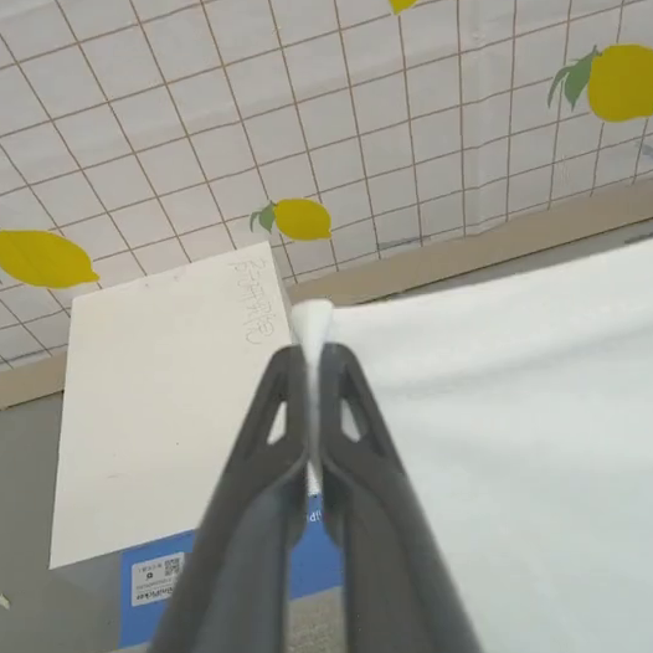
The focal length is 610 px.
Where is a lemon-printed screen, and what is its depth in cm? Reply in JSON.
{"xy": [119, 83], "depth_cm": 49.8}
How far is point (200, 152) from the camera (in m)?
0.559
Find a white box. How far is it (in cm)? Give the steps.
Pixel: (155, 418)
Edge pixels: (66, 566), (213, 257)
Size in the image = √((213 - 66)² + (566 - 257)²) = 342 px
Physical size ≈ 32.5 cm
Distance = focal length × physical size / size in the image = 610 × 32.5 / 342 = 58.0 cm
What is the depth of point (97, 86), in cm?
49.7
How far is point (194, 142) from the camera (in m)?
0.550
